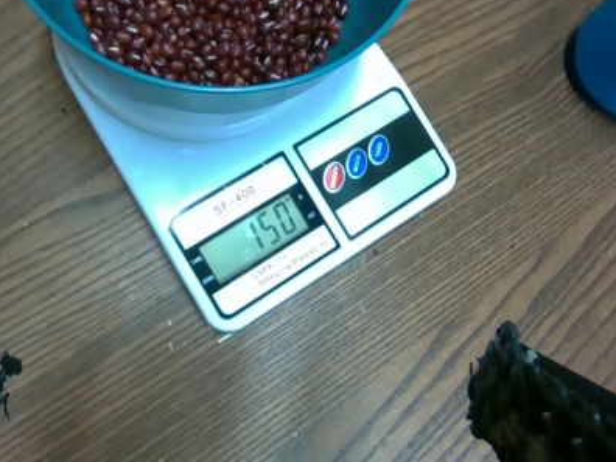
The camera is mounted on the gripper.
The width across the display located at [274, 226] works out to 2.0 centimetres.
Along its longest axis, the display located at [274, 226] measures 5.1 centimetres.
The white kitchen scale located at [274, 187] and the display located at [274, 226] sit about 1.9 centimetres from each other.
